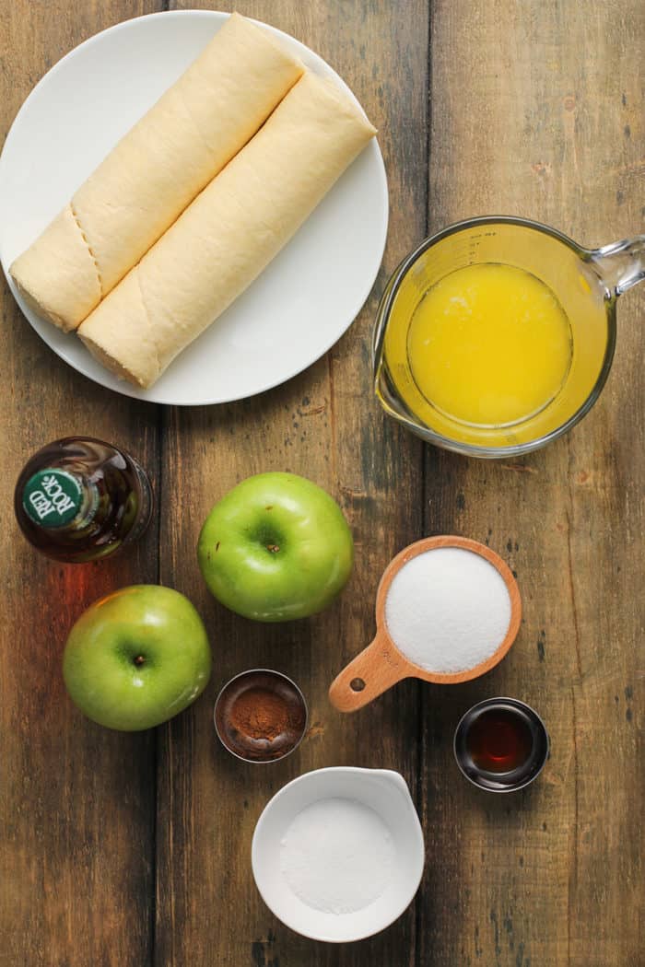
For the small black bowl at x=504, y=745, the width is 5.1 cm.
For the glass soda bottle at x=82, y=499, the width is 6.2 cm.
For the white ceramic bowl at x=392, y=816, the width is 9.1 cm.
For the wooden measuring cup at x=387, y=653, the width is 6.4 cm.
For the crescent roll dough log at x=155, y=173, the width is 4.9 cm.
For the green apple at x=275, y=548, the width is 8.0 cm.
